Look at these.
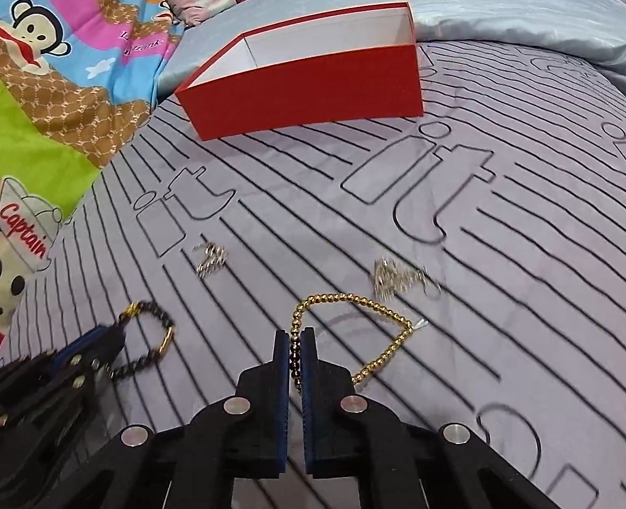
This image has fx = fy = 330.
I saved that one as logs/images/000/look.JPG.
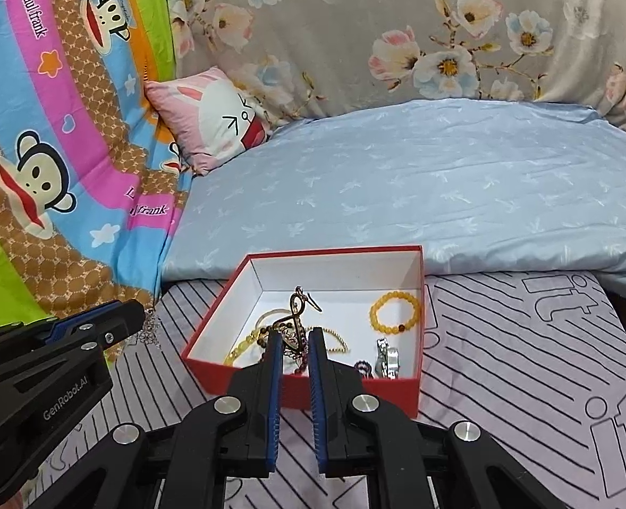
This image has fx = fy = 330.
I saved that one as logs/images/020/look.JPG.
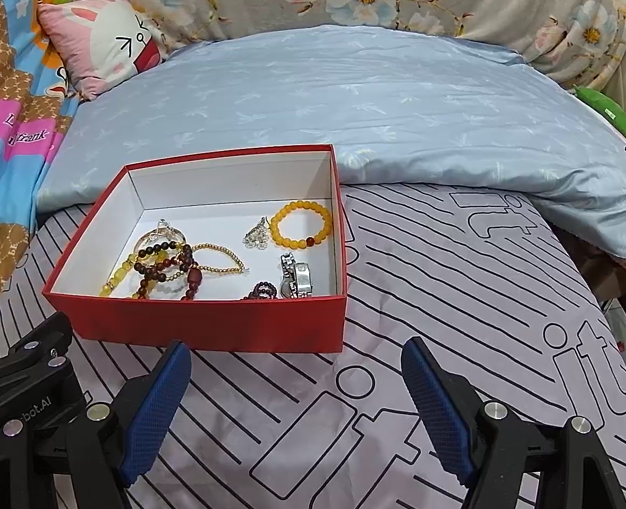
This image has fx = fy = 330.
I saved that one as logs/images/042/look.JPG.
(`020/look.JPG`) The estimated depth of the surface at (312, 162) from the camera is 78cm.
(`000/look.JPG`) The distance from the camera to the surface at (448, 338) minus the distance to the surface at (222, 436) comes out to 8cm.
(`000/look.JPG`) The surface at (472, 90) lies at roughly 25cm from the camera.
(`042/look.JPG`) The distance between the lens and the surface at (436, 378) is 9cm.
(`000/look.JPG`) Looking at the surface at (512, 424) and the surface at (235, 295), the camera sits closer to the surface at (512, 424).
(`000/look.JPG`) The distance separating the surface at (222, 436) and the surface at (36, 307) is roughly 32cm.
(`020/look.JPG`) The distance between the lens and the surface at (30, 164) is 42cm.
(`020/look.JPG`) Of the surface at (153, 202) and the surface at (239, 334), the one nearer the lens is the surface at (239, 334).
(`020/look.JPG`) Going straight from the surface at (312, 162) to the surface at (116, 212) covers 46cm.
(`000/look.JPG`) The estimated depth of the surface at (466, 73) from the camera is 27cm.
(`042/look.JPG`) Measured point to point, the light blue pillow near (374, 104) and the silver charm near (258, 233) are 30cm apart.
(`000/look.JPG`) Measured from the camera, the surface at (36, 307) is 24cm away.
